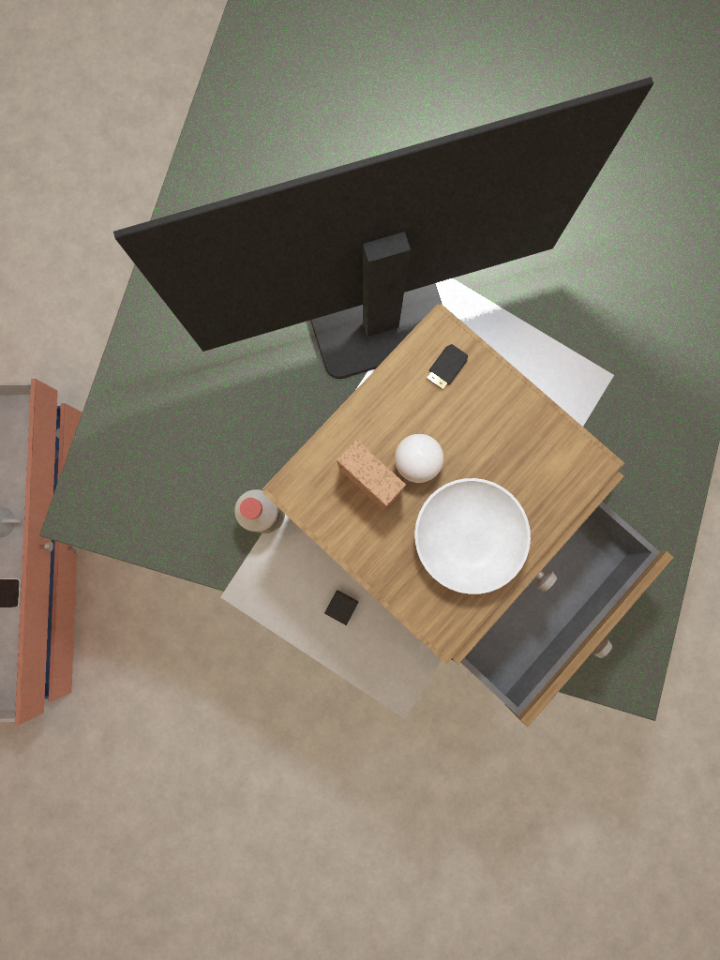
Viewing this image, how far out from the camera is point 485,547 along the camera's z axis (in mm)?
716

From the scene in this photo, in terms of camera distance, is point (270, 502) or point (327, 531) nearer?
point (327, 531)

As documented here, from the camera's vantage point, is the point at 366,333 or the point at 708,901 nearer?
the point at 366,333

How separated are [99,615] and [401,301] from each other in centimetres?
143.5

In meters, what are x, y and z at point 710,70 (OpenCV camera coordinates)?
(0.619, -0.724, 1.127)

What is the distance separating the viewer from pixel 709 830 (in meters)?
1.820

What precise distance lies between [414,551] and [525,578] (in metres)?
0.130

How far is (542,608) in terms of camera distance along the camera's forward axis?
2.976 ft

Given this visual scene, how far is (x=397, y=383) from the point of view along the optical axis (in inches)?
29.26

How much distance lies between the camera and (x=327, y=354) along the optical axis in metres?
1.057

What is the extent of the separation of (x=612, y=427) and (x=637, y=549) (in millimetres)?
254

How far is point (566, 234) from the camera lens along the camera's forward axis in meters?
1.091

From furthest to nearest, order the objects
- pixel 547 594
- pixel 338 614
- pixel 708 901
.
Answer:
pixel 708 901, pixel 338 614, pixel 547 594

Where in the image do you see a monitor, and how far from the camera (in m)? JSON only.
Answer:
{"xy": [371, 227], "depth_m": 0.765}

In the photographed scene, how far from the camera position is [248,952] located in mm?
1788

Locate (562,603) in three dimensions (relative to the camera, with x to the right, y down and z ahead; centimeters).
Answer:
(28.9, 17.6, 90.8)

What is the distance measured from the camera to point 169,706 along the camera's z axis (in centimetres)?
187.0

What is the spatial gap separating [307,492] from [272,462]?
1.089ft

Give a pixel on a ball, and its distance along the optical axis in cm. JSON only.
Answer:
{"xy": [419, 457], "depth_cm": 67.8}
